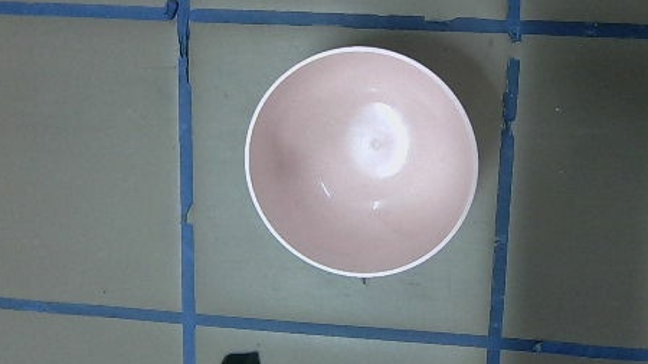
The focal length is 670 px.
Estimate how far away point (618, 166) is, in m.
0.476
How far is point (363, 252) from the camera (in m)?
0.450
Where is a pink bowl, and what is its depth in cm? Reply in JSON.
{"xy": [362, 151], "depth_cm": 48.1}
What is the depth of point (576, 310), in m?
0.497
